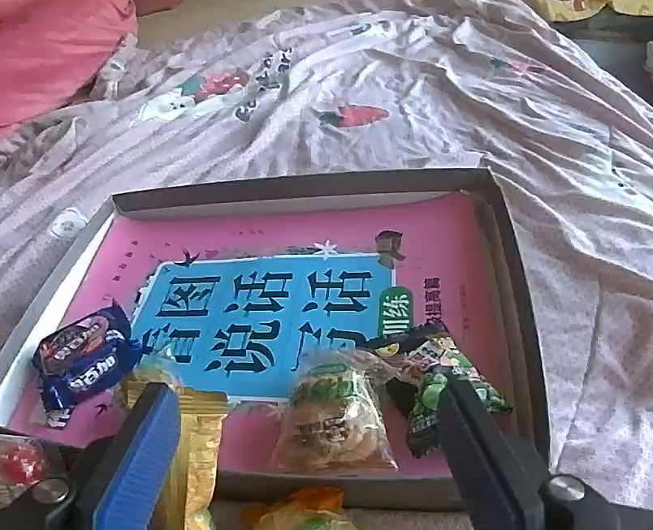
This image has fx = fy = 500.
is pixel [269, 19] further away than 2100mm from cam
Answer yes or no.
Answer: no
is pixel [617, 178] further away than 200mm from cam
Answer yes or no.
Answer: yes
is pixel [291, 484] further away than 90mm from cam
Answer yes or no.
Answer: yes
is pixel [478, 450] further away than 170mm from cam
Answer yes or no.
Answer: no
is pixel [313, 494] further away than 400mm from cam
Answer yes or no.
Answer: no
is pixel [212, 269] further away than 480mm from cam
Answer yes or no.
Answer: no
